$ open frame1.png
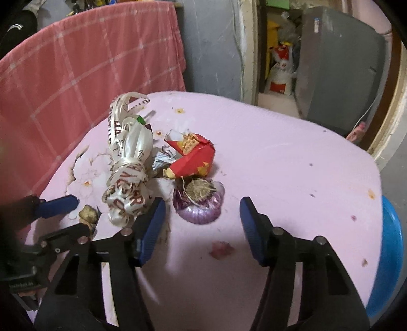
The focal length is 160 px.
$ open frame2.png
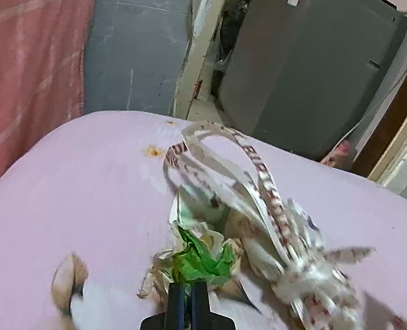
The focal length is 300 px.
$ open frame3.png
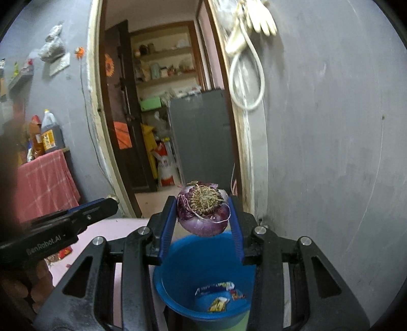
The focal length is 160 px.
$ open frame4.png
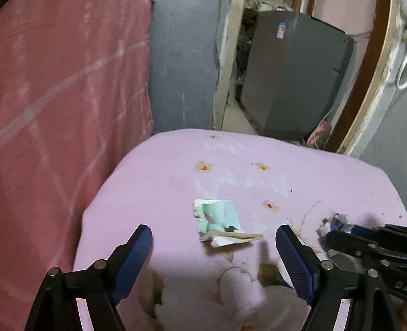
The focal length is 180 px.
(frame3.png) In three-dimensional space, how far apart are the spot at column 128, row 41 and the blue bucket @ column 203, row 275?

2024mm

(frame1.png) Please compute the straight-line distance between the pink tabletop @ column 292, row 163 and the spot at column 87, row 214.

206mm

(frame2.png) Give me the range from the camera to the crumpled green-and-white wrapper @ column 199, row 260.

123mm

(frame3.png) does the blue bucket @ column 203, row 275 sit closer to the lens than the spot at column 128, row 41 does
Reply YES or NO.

YES

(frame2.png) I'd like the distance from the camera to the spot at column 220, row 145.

274mm

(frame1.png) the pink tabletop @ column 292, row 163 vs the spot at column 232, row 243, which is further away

The pink tabletop @ column 292, row 163

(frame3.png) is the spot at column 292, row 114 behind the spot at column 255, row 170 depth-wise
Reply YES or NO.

NO

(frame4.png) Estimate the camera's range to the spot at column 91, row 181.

191mm

